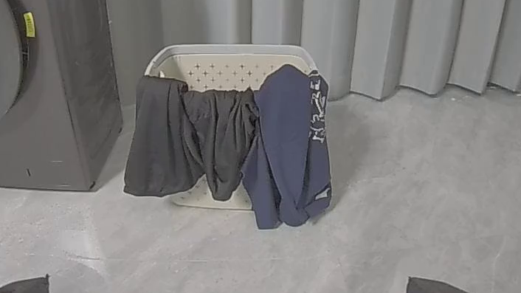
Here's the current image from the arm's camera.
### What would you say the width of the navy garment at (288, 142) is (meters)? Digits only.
0.159

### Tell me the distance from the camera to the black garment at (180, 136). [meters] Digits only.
0.797

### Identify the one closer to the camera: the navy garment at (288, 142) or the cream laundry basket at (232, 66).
navy garment

